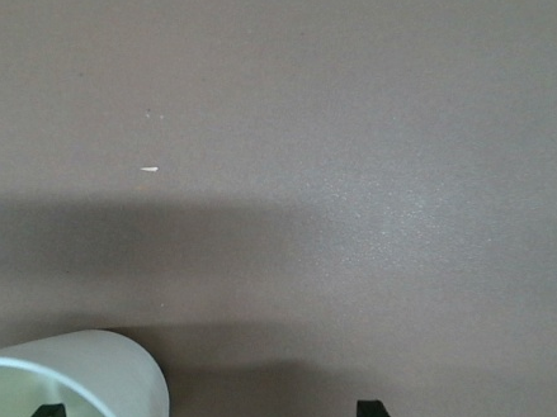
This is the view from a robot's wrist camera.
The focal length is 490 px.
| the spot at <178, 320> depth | 18.6 cm |
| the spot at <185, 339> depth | 18.6 cm |
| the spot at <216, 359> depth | 18.6 cm |
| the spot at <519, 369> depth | 19.3 cm |
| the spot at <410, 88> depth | 19.5 cm |
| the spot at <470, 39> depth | 19.7 cm |
